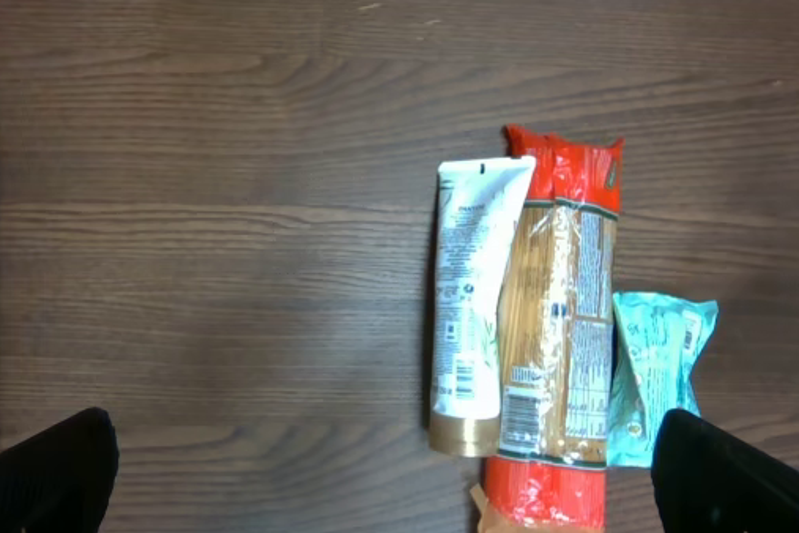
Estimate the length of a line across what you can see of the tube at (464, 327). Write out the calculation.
Actual size ≈ 20.8 cm
Edge pixels: (448, 452), (487, 160)
Size in the image = √((487 - 448)² + (452 - 160)²) = 295 px
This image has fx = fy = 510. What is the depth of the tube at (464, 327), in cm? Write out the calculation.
Distance = focal length × actual size / size in the image = 510 × 20.8 / 295 = 36.0 cm
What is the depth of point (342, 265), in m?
0.390
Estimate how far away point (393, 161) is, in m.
0.403
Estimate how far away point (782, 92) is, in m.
0.442
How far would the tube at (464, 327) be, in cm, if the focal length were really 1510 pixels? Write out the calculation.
Distance = focal length × actual size / size in the image = 1510 × 20.8 / 295 = 106.5 cm
